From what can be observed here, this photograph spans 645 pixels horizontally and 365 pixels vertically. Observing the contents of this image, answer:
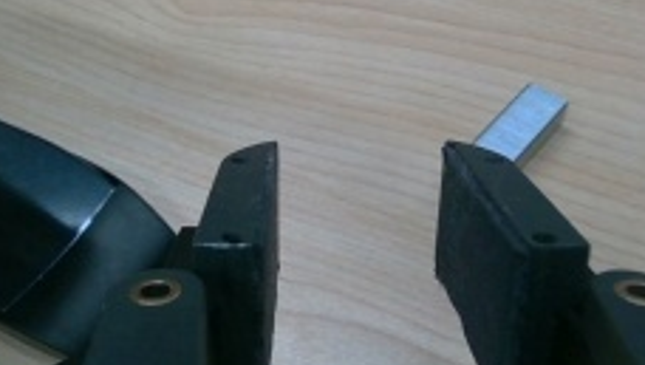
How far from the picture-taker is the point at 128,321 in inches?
2.54

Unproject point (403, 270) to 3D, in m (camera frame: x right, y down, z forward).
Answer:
(0.021, 0.022, 0.160)

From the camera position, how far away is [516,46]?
0.200 metres

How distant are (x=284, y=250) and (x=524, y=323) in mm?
99

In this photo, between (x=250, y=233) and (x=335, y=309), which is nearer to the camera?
(x=250, y=233)

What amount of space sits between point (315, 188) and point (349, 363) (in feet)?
0.170

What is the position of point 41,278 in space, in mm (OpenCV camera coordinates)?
(-72, 24, 155)

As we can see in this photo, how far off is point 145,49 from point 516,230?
0.179m

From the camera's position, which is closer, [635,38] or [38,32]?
[635,38]

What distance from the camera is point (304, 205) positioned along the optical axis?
0.175 metres

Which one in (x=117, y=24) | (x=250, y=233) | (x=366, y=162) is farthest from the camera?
(x=117, y=24)

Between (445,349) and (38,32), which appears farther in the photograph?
(38,32)

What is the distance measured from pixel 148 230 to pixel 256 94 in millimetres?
62

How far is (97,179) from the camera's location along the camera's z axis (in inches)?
6.69

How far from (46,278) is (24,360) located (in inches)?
0.89

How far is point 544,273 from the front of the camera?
0.072 metres

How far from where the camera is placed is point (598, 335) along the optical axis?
67 mm

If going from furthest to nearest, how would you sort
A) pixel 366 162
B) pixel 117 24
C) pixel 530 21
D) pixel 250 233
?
pixel 117 24 → pixel 530 21 → pixel 366 162 → pixel 250 233

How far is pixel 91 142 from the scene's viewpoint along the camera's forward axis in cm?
19.8

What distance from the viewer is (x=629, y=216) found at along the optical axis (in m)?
0.161

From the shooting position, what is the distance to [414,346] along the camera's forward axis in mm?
149

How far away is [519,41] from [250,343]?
16.0 centimetres

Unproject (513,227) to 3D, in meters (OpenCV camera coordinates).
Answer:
(0.023, 0.005, 0.076)
